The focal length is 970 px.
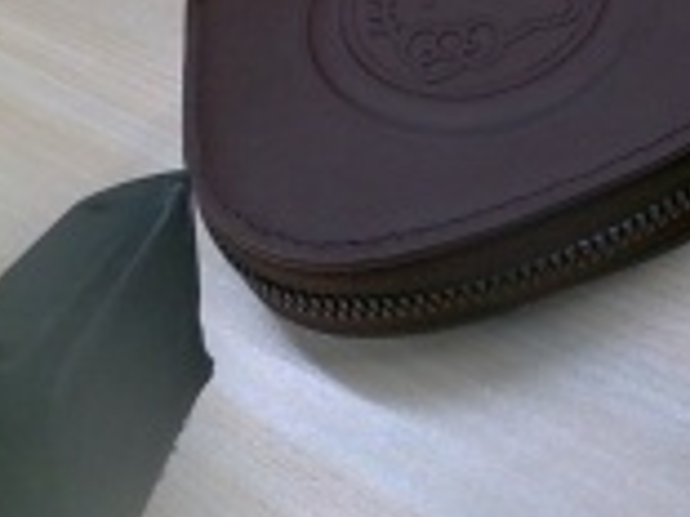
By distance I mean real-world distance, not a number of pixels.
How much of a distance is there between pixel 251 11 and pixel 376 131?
0.043 metres

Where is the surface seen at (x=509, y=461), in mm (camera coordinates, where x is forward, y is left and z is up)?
(151, -26, -31)

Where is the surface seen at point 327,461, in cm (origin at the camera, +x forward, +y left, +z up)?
(16.1, 0.2, -3.2)

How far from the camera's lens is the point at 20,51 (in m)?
0.243

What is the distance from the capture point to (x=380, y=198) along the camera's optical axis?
150mm

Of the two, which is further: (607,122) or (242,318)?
(242,318)

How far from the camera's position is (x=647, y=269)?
15.9cm

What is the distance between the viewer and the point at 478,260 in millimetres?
147

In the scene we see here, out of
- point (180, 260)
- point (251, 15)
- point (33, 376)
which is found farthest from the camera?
point (251, 15)

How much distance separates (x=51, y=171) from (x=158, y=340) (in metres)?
0.138

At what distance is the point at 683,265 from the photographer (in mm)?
157

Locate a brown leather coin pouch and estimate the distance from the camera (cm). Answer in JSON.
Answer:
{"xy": [500, 73], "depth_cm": 15.6}

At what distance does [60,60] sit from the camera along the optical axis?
0.236m

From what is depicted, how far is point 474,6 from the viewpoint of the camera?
16.5 centimetres

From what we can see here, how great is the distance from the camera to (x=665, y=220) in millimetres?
151

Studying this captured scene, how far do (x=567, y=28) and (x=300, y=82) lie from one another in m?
0.047

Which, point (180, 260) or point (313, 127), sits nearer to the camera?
point (180, 260)

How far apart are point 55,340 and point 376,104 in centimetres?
9.7
